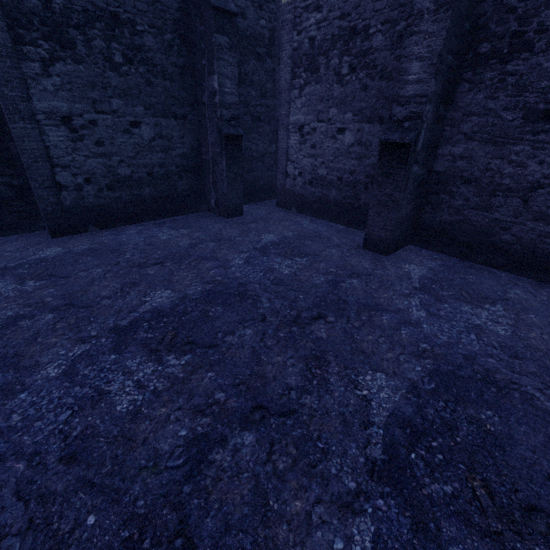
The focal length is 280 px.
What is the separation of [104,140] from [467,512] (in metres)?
8.46

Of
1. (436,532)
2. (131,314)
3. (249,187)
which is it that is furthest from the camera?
(249,187)

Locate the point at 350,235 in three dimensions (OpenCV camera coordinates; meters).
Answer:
(1.95, -1.01, 7.12)

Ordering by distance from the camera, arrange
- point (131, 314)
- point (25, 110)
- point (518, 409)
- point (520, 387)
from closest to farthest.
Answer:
point (518, 409) < point (520, 387) < point (131, 314) < point (25, 110)

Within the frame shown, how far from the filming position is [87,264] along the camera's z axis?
5.27m

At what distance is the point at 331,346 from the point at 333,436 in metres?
1.15

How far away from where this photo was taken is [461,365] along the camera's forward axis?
3188 millimetres

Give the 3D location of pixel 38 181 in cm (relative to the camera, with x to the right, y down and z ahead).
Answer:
(-506, -199, 588)

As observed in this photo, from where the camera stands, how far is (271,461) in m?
2.21

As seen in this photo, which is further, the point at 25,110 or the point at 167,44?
the point at 167,44

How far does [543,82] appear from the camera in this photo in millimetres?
4348

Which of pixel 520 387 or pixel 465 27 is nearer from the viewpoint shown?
pixel 520 387

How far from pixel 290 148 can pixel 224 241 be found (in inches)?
156

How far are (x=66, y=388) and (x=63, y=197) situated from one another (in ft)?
17.4

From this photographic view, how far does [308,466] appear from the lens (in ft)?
7.16

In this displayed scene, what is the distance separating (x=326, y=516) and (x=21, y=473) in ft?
7.53

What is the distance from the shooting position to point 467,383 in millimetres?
2957

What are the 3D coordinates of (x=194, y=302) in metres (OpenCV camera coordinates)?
(-1.22, 0.43, 4.19)

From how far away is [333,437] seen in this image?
239cm

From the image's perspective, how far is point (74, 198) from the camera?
21.0ft

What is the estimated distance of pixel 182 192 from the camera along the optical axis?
8117 mm

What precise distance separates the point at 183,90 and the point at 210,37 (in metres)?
1.36

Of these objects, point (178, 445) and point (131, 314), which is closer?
point (178, 445)
